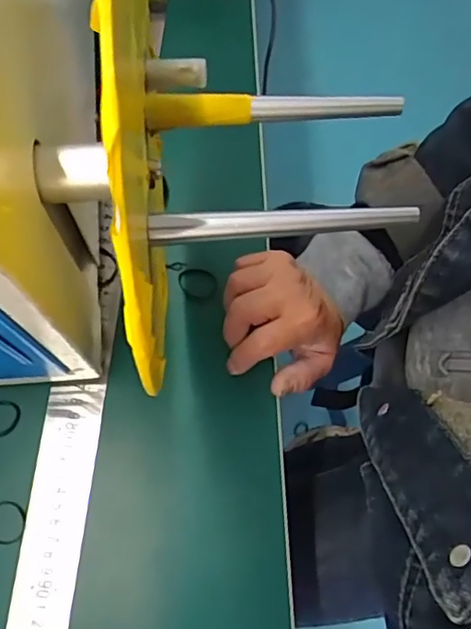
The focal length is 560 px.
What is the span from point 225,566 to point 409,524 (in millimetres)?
186

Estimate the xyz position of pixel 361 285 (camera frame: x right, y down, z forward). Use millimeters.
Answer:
(93, -21, 417)

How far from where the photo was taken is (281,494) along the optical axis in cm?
38.5

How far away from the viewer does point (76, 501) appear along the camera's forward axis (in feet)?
1.180

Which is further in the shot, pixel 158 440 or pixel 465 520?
pixel 158 440

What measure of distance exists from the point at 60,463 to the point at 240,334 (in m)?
0.147

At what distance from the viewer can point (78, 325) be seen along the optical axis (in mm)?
286

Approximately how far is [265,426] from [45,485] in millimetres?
152

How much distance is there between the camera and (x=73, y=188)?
0.243m

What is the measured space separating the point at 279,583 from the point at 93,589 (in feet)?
0.400

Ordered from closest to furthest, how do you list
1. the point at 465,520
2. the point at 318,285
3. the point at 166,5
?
the point at 465,520 → the point at 318,285 → the point at 166,5

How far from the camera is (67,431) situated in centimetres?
37.1

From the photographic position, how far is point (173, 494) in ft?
1.239

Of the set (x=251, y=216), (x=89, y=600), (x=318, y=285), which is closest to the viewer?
(x=251, y=216)

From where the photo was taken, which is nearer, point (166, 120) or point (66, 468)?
point (166, 120)

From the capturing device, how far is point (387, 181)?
0.418m

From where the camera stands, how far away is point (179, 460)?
1.251 ft

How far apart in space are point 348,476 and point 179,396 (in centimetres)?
25.9

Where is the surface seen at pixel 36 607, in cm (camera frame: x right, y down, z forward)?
(-12.5, 18.4, 34.0)

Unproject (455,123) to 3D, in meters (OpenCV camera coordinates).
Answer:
(0.156, -0.135, 0.410)

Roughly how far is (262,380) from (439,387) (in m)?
0.128

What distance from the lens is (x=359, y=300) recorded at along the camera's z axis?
417 millimetres

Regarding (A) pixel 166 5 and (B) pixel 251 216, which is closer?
(B) pixel 251 216
